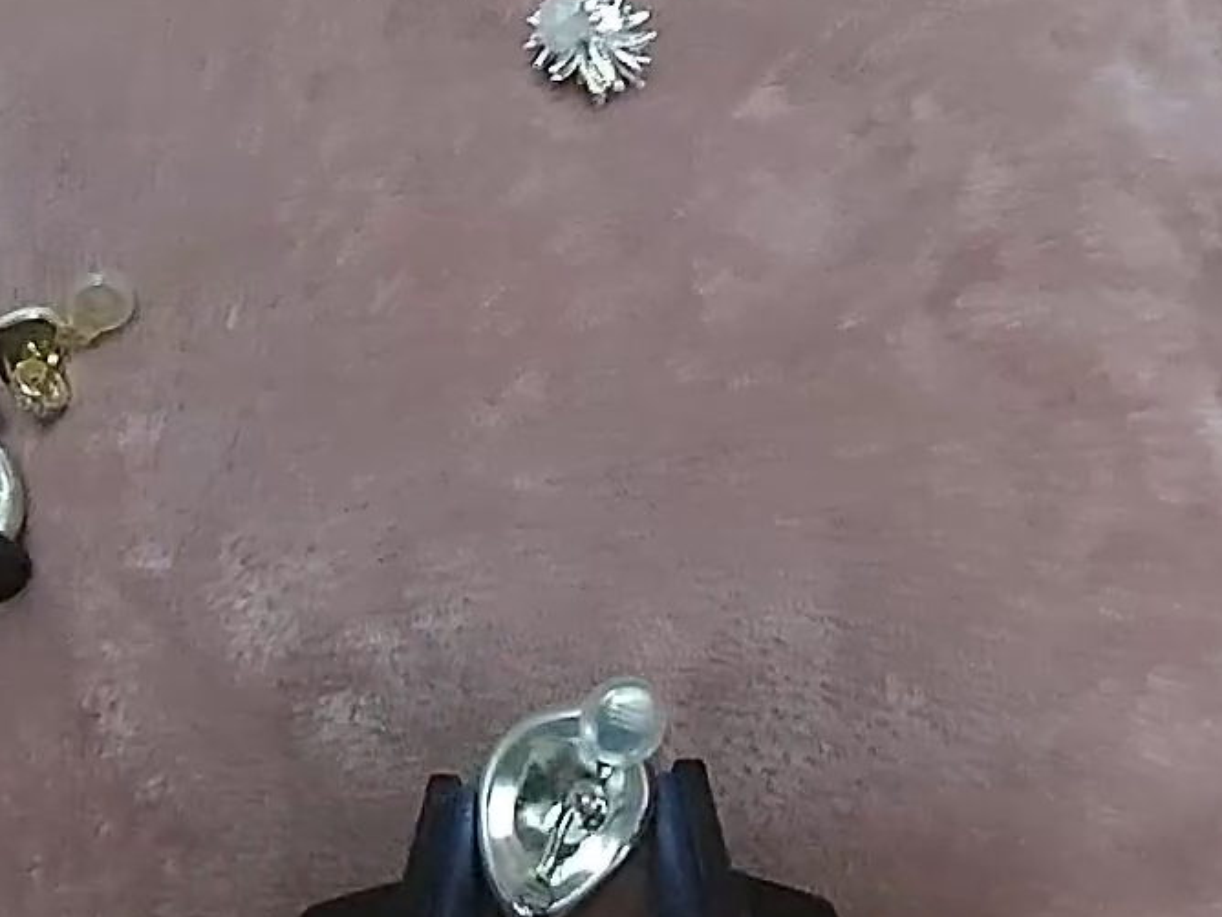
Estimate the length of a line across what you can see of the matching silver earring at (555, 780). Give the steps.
Real span ≈ 1.9 cm
Opposite edges: (510, 732), (628, 858)
Span in the image = √((628 - 510)² + (858 - 732)²) = 173 px
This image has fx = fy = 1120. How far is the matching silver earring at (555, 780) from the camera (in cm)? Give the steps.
Distance = focal length × real span / span in the image = 1120 × 1.9 / 173 = 12.3 cm
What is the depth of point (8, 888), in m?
0.122
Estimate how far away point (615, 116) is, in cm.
16.3
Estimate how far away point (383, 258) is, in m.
0.155
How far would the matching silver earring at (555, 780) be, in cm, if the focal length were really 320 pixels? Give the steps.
Distance = focal length × real span / span in the image = 320 × 1.9 / 173 = 3.5 cm
